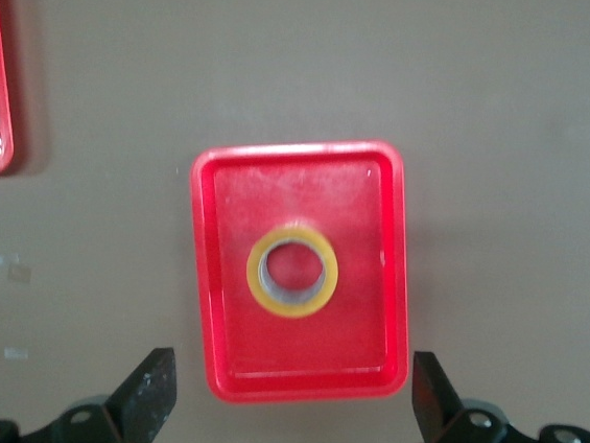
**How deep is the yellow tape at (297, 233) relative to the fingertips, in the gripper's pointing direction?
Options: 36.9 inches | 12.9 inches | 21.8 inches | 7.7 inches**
12.9 inches

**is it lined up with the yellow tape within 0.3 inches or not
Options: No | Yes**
No

